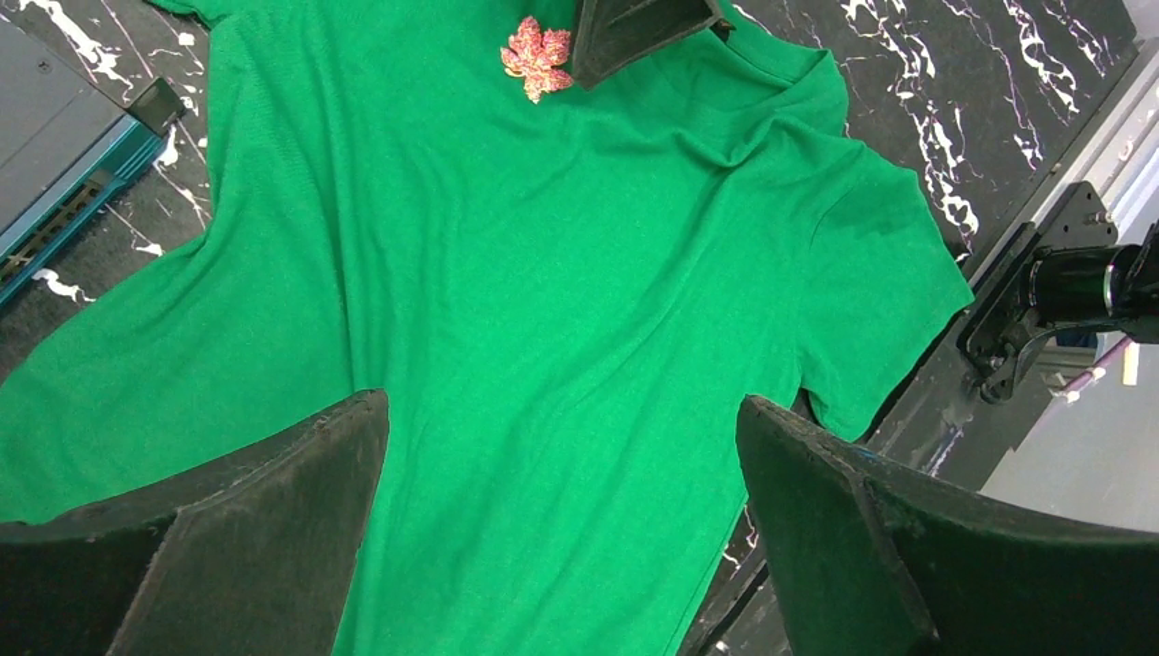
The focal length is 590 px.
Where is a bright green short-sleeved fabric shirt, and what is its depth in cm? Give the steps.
Location: (547, 274)
Edges: (62, 327), (943, 327)
Size in pixels = 943 - 62 = 881 px
True size ≈ 55.2 cm
Distance from the camera = focal length * true size / size in pixels = 590 * 55.2 / 881 = 37.0 cm
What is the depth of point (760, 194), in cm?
38.3
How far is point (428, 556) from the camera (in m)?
0.33
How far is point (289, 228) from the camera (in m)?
0.29
